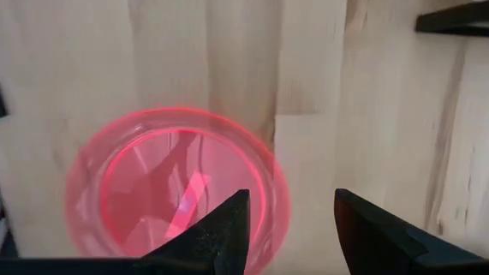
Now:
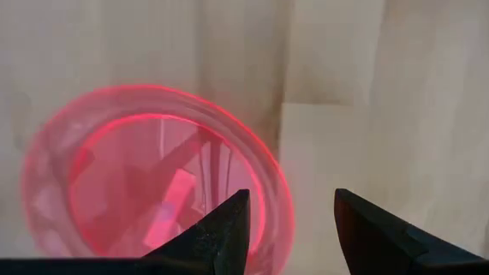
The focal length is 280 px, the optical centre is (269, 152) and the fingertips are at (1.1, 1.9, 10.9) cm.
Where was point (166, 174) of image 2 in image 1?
[184, 176]
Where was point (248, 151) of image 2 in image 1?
[252, 152]
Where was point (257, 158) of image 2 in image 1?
[259, 158]
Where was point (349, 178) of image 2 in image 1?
[328, 169]
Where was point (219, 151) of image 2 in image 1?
[228, 154]
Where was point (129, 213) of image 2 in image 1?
[153, 211]
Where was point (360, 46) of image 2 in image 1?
[329, 69]
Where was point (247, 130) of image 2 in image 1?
[250, 136]
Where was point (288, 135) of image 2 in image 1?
[281, 140]
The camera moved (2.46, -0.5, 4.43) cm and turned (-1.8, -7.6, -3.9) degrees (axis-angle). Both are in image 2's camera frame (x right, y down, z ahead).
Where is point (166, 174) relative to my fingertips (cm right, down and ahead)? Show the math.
In image 1: (184, 176)
Lens distortion: small
Without the rotation = (184, 176) rotated by (1.8, 7.6, 3.9) degrees = (222, 162)
Shift in x = 222 - 166 = 56 px
Pixels from centre = 222 - 269 = -47 px
Depth = (focal length * move right - pixels from centre * move ahead) / shift = (280 * 2.46 - (-47) * 4.43) / 56 = (688.8 - (-208.21)) / 56 = 897.01 / 56 = 16.0 cm
Right of the camera = (x - centre x) * depth / focal length = (166 - 269) * 16.0 / 280 = -5.9 cm
Down from the camera = (y - centre y) * depth / focal length = (174 - 152) * 16.0 / 280 = 1.3 cm
Offset = (right, down, depth) - fingertips = (-5.9, 1.3, 16.0) - (1.1, 1.9, 10.9) = (-7.0, -0.6, 5.1) cm
Would the fingertips close on that exact spot? no
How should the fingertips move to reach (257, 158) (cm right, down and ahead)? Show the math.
In image 1: (259, 158)
Lens distortion: small
Without the rotation = (259, 158) rotated by (1.8, 7.6, 3.9) degrees = (296, 150)
Shift in x = 296 - 257 = 39 px
Pixels from centre = 296 - 269 = 27 px
Depth = (focal length * move right - pixels from centre * move ahead) / shift = (280 * 2.46 - 27 * 4.43) / 39 = (688.8 - 119.61) / 39 = 569.19 / 39 = 14.6 cm
Right of the camera = (x - centre x) * depth / focal length = (257 - 269) * 14.6 / 280 = -0.6 cm
Down from the camera = (y - centre y) * depth / focal length = (158 - 152) * 14.6 / 280 = 0.3 cm
Offset = (right, down, depth) - fingertips = (-0.6, 0.3, 14.6) - (1.1, 1.9, 10.9) = (-1.7, -1.6, 3.7) cm
Would the fingertips close on that exact spot? no
